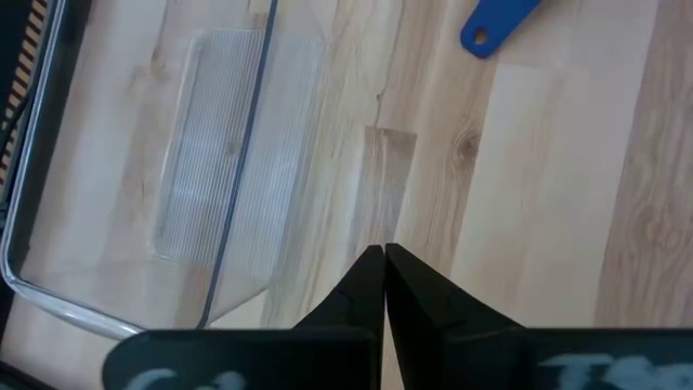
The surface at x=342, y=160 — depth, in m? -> 0.269
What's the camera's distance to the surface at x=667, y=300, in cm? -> 20.6
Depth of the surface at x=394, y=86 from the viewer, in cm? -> 26.3
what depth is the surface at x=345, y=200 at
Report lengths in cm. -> 26.5
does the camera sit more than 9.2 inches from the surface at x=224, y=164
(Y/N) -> Y
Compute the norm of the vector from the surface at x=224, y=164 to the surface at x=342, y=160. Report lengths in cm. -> 10.4
